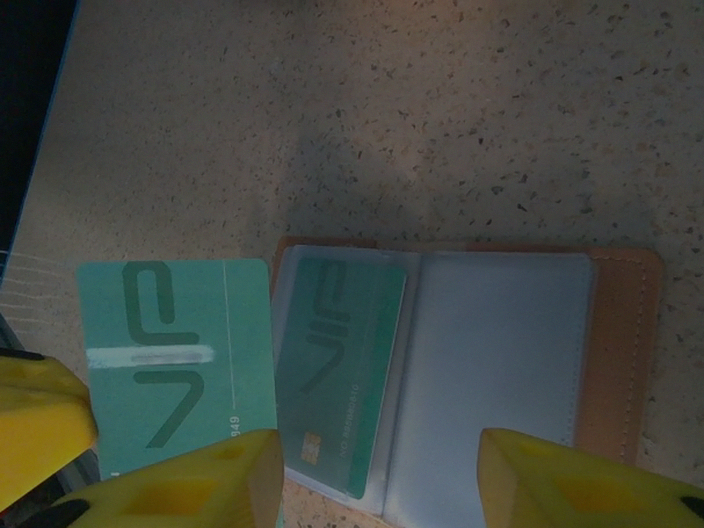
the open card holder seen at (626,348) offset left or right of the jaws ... 6.7 cm to the right
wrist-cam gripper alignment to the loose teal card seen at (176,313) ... 6.1 cm to the left, 0.4 cm up
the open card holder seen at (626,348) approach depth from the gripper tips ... 3.5 cm
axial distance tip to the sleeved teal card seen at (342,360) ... 7.6 cm
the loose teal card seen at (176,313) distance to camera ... 13.6 cm
